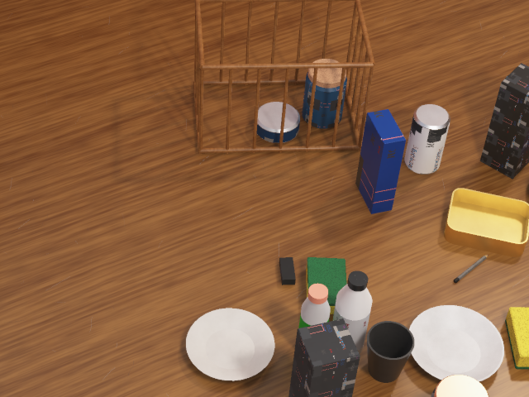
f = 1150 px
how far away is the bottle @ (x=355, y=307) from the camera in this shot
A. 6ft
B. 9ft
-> A
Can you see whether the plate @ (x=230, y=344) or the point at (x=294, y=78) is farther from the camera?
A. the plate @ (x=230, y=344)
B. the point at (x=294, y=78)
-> B
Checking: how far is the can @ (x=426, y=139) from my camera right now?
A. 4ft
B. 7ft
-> B
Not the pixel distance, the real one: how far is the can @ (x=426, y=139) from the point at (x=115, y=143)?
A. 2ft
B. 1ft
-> A
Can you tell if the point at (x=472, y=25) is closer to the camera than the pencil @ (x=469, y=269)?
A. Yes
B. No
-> B
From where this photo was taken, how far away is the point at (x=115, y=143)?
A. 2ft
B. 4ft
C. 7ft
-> C
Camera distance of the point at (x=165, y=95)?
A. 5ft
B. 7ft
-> B
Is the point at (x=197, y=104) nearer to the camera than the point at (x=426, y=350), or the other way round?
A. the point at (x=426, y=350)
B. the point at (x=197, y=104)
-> A
